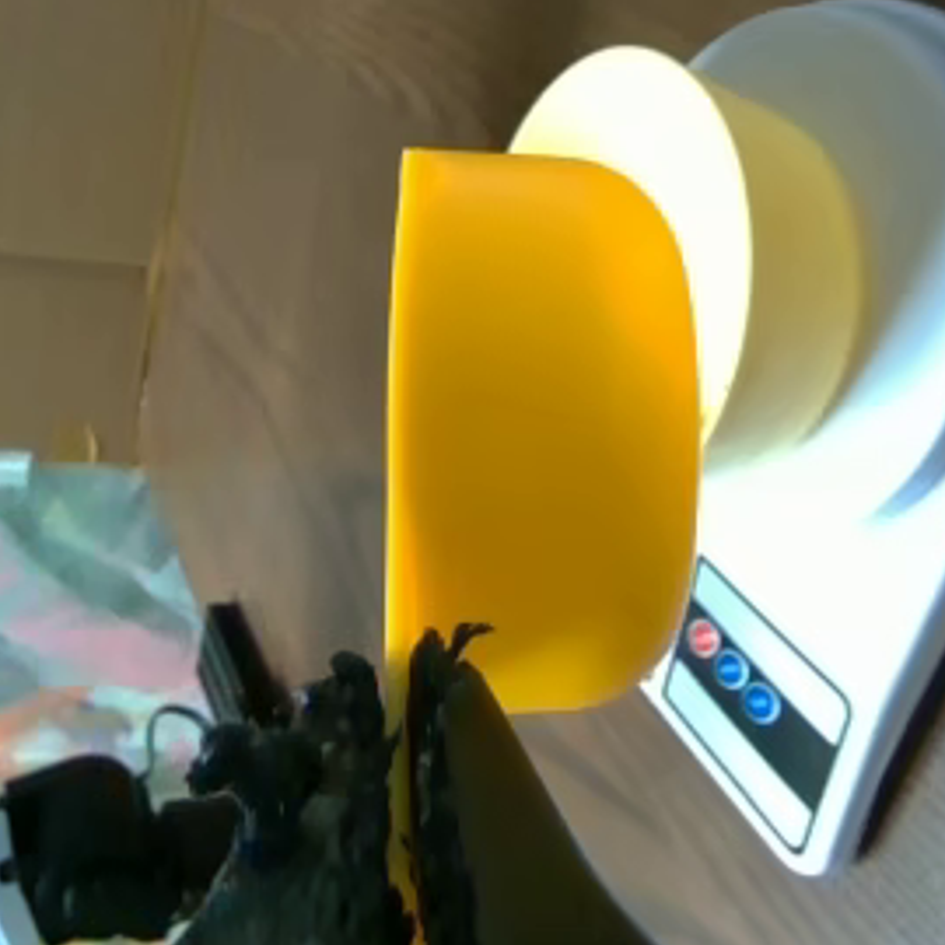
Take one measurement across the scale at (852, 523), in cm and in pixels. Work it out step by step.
Physical span ≈ 22.4 cm
Opposite edges: (836, 865), (905, 0)
Apparent span = √((905 - 836)² + (865 - 0)²) = 868 px
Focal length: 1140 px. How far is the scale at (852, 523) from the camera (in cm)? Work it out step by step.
Depth = focal length · physical span / apparent span = 1140 · 22.4 / 868 = 29.4 cm
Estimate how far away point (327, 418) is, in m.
0.677
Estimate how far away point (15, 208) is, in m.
1.028
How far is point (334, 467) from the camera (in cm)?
66.7
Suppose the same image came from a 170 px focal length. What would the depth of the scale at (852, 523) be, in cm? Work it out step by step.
Depth = focal length · physical span / apparent span = 170 · 22.4 / 868 = 4.4 cm
